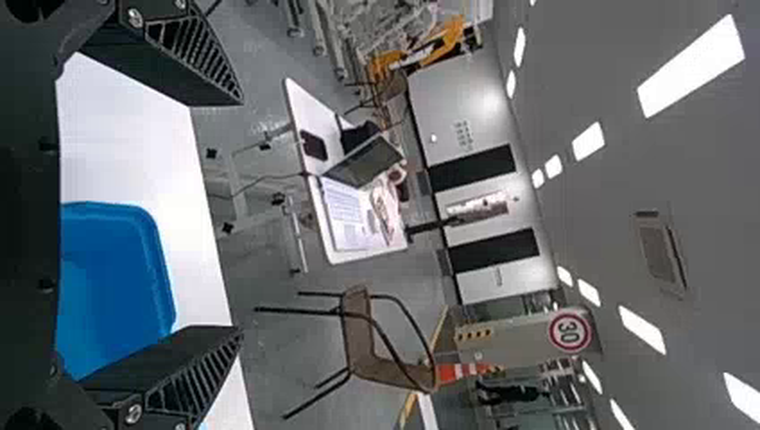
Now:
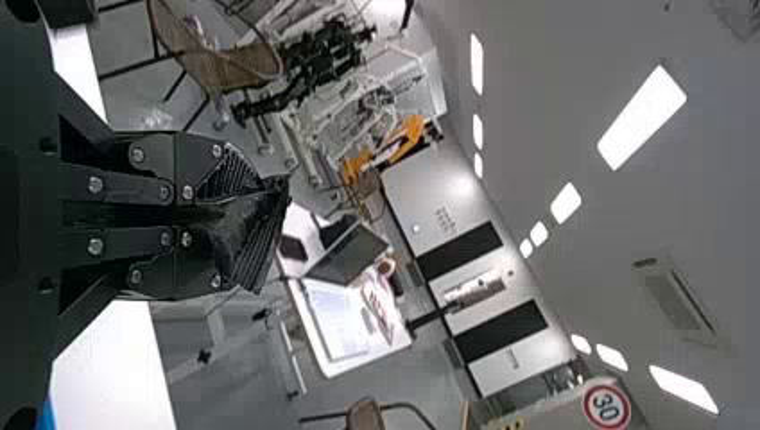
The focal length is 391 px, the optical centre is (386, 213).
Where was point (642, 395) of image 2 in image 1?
[605, 328]
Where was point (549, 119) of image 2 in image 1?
[596, 49]
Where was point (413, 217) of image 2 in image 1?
[432, 127]
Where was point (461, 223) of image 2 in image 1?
[479, 141]
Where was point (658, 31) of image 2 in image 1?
out of view
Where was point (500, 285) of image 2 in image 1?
[504, 209]
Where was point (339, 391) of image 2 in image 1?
[338, 276]
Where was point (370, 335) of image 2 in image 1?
[371, 235]
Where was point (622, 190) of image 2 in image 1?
[648, 141]
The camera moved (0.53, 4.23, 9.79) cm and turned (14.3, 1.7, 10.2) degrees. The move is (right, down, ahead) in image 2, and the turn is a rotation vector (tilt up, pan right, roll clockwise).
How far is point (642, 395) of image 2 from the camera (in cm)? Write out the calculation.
Match in image 1: (605, 328)
Lens distortion: small
Without the rotation = (605, 328) rotated by (-14.3, -1.7, -10.2) degrees = (638, 396)
Shift in x = 638 - 642 = -4 px, too small to triangulate
Depth by eye ~ 582.4 cm
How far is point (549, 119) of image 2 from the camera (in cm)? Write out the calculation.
Match in image 1: (596, 49)
Lens distortion: small
Without the rotation = (596, 49) rotated by (-14.3, -1.7, -10.2) degrees = (545, 126)
Shift in y = 126 - 119 = 7 px, too small to triangulate
Depth by eye ~ 431.2 cm
